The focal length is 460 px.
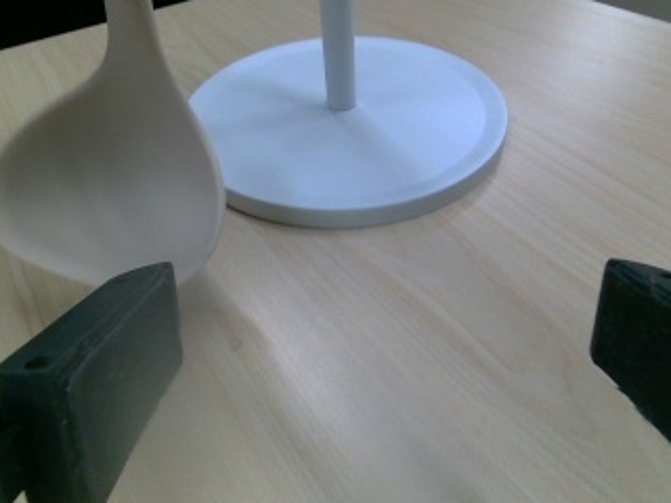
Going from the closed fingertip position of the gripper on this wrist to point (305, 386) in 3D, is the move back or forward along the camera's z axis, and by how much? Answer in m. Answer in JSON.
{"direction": "forward", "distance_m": 0.062}

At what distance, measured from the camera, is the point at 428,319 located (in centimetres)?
19.1

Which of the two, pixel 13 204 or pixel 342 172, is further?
pixel 342 172

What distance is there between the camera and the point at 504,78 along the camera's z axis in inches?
12.98

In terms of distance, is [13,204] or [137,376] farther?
[13,204]

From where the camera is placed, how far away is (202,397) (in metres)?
0.174

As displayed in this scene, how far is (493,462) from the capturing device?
0.496ft

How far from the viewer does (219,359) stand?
0.184 metres

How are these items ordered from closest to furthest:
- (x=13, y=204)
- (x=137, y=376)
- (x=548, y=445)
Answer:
(x=137, y=376) < (x=548, y=445) < (x=13, y=204)

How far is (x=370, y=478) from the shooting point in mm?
150

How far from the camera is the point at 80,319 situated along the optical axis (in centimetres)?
7.1

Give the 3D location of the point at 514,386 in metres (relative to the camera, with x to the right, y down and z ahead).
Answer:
(0.067, 0.051, 0.169)

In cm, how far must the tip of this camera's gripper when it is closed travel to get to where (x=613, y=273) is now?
5.0

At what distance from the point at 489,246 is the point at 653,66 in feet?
0.798

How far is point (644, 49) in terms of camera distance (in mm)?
352

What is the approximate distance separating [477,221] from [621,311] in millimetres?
151

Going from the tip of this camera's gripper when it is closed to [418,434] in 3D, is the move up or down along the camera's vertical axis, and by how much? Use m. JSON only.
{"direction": "down", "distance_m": 0.058}

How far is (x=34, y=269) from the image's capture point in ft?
0.738

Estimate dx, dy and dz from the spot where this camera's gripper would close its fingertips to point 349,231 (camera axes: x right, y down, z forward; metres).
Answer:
(-0.004, -0.016, 0.118)

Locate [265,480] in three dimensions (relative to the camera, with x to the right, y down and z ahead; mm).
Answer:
(-23, 77, 152)

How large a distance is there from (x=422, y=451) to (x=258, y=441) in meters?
0.057

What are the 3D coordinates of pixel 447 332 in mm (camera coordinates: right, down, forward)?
(46, 33, 187)

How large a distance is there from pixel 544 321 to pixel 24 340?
0.723ft

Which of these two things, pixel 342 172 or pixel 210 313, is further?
pixel 342 172

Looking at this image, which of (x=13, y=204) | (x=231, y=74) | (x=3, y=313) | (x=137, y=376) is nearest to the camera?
(x=137, y=376)

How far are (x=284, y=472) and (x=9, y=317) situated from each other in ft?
0.477

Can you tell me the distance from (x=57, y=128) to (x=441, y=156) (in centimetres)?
18.0
